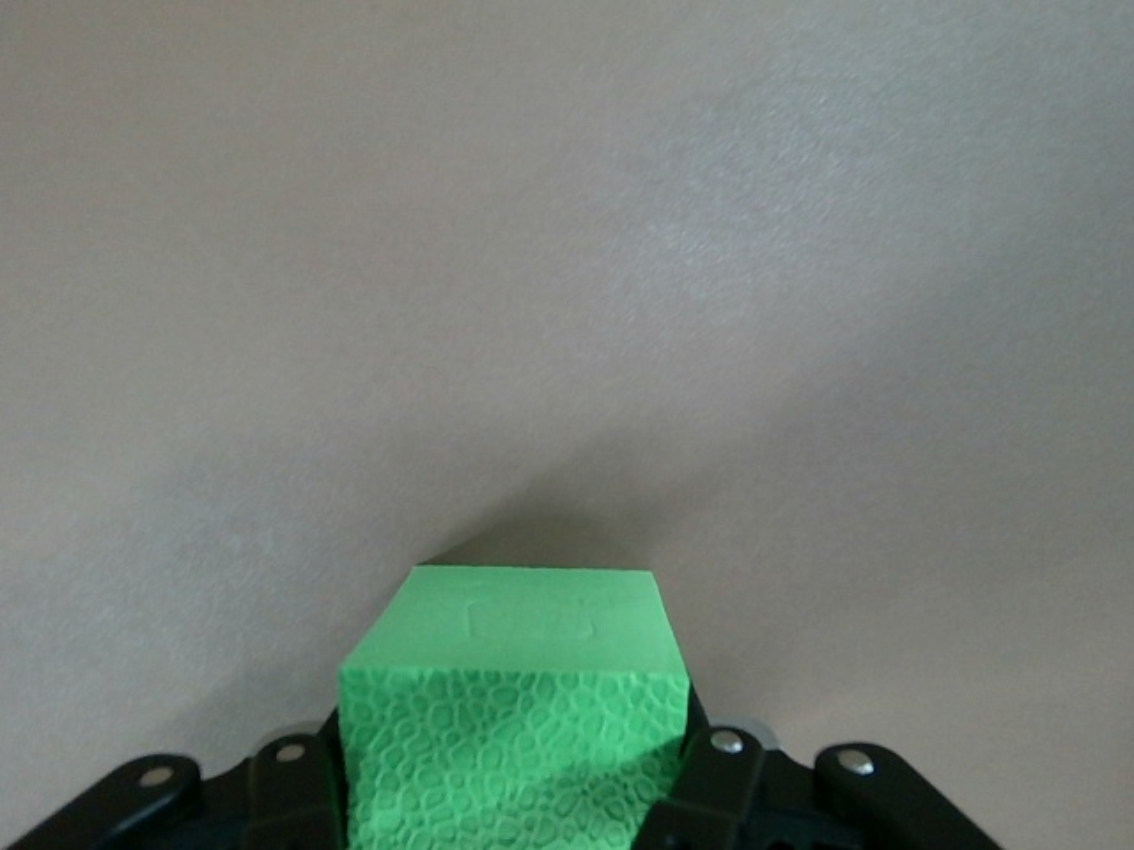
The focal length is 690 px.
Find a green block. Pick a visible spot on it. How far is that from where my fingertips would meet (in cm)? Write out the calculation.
Where the fingertips would meet: pixel (526, 677), depth ~ 16.4 cm
Green block: pixel (514, 698), depth ~ 11.3 cm
Forward = object depth - fingertip depth = 11.3 - 16.4 = -5.1 cm
Right of the fingertips ~ 0.1 cm
Down from the fingertips ~ -1.5 cm
Total distance = sqrt(forward**2 + right**2 + down**2) = sqrt((-5.1)**2 + 0.1**2 + (-1.5)**2) = 5.3 cm
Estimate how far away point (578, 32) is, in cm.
16.4
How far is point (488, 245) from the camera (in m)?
0.167
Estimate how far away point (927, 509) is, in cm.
17.3
